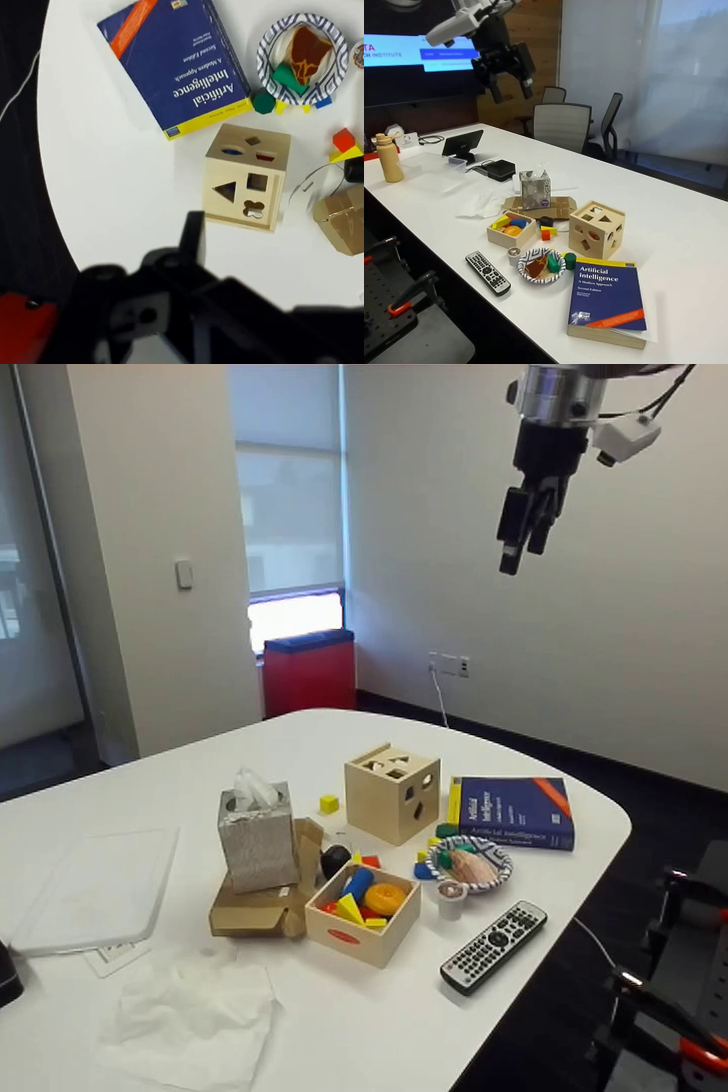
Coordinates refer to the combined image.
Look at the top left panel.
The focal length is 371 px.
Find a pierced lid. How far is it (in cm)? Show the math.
Pixel: (240, 192)
Edge pixels: (234, 225), (252, 128)
Apparent span = sqrt((252 - 234)**2 + (225 - 128)**2) = 99 px
Physical span ~ 19.1 cm
Distance = focal length * physical span / apparent span = 371 * 19.1 / 99 = 71.6 cm
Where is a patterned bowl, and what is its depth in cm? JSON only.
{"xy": [341, 55], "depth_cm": 59.8}
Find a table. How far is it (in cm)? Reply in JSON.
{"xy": [134, 202], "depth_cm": 89.9}
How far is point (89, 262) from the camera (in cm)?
105.5
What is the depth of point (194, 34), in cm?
61.4
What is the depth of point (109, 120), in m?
0.786
